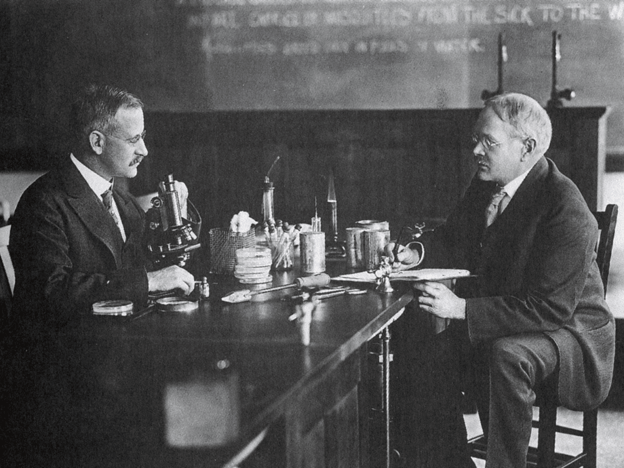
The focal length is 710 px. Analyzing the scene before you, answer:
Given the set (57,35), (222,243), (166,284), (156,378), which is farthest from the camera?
(57,35)

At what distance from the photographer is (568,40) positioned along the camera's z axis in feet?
20.3

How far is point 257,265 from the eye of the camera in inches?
84.8

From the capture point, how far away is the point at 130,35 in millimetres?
5647

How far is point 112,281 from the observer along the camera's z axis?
1850 mm

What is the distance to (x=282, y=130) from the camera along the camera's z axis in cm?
413

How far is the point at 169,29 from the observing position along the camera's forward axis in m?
5.94

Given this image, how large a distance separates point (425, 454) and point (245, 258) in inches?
37.9

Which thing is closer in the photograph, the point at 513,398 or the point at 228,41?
the point at 513,398

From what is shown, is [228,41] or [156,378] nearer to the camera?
[156,378]

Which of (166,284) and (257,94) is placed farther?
(257,94)

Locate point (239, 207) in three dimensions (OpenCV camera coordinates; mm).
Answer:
(-433, -155, 4222)

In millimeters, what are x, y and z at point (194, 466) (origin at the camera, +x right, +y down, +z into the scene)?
(-152, 301, 921)

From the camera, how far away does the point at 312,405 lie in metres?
1.39

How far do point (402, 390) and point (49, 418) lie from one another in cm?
163

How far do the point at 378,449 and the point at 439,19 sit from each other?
4711 mm

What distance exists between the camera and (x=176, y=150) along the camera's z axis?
427 cm

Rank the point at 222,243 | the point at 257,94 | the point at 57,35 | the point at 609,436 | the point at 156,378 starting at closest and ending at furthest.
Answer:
the point at 156,378 < the point at 222,243 < the point at 609,436 < the point at 57,35 < the point at 257,94

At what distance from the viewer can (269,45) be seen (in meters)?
6.14

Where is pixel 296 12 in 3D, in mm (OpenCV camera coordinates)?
(-123, -1789, 5743)

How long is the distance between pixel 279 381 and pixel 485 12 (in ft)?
17.4

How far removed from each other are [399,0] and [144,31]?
2.11 m

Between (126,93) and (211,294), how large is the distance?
77 centimetres
